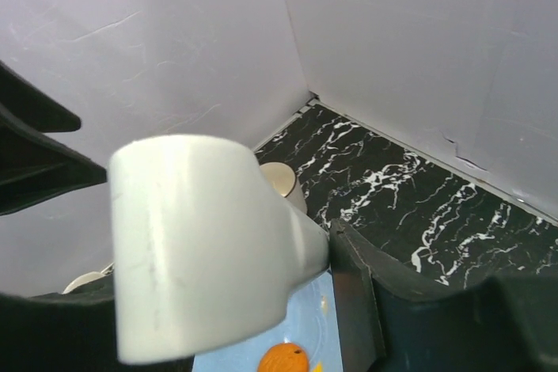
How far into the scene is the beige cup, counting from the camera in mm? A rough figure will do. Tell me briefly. 550 millimetres from the camera.
